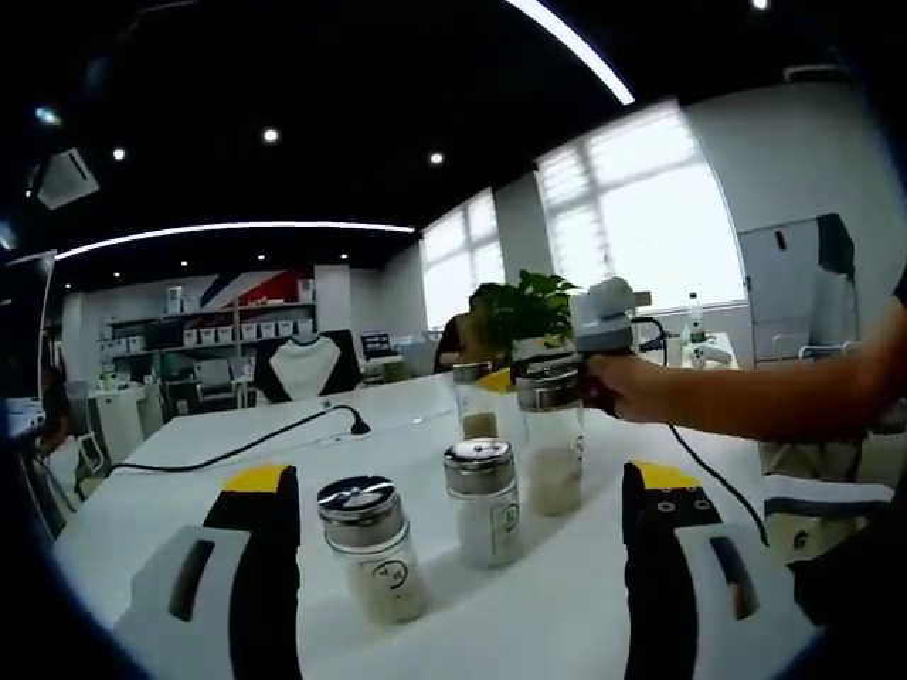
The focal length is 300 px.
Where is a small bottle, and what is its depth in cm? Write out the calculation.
Location: (474, 400)
Edges: (458, 402), (492, 398)
Apparent size = √((492 - 458)² + (402 - 398)²) = 34 px
Real size ≈ 4.7 cm
Depth = focal length × real size / apparent size = 300 × 4.7 / 34 = 41.5 cm
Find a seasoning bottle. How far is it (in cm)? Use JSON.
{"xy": [360, 509], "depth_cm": 11.6}
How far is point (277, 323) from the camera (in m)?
4.185
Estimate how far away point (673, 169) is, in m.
1.666
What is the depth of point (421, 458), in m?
0.391
